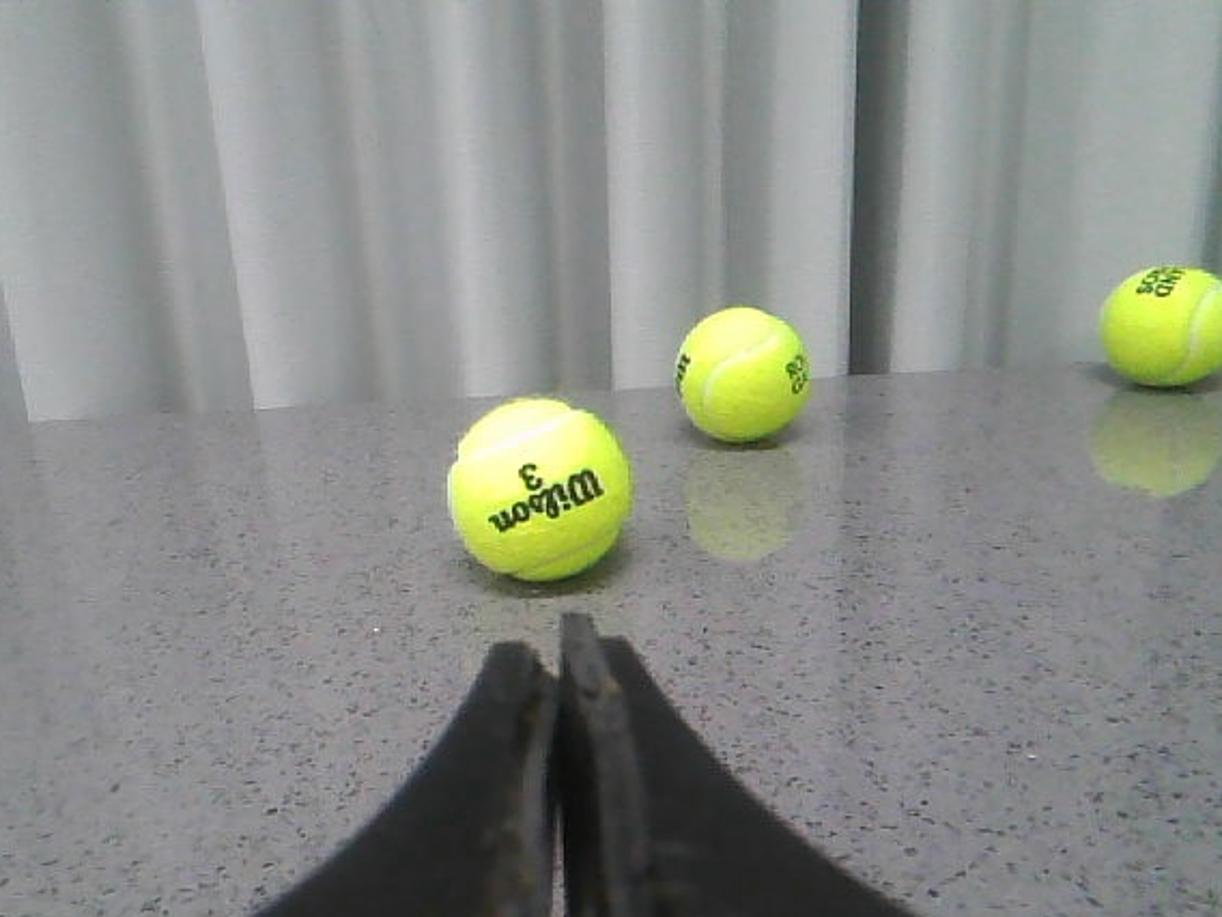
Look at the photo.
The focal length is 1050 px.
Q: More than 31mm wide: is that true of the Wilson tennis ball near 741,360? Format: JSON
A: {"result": true}
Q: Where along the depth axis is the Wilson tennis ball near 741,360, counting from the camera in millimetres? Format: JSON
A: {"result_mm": 510}
